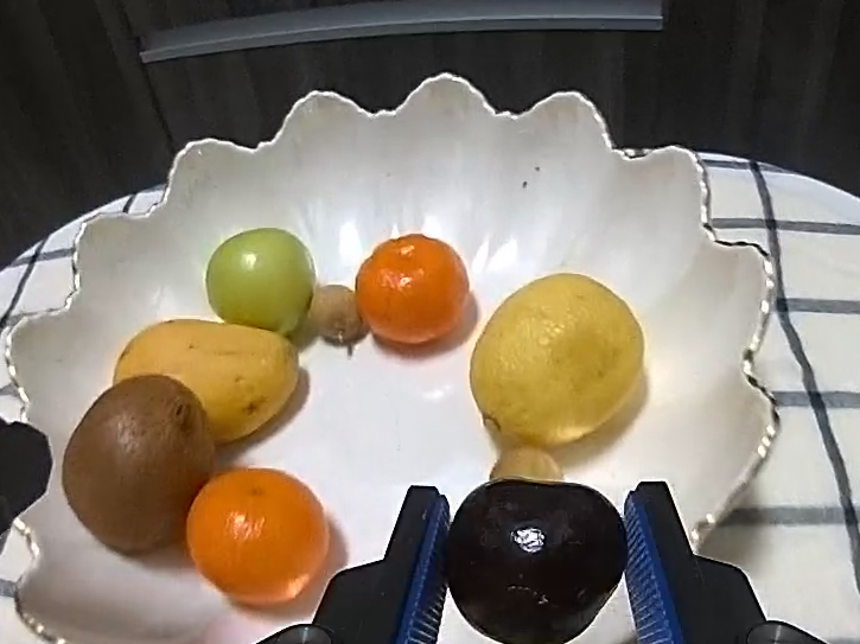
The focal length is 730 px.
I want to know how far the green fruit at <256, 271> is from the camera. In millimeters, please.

283 mm

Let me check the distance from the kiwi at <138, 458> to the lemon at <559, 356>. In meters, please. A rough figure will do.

0.14 m

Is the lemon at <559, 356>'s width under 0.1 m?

Yep

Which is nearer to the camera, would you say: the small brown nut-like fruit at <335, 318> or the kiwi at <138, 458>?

The kiwi

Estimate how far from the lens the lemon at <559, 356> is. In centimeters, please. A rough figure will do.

23 cm

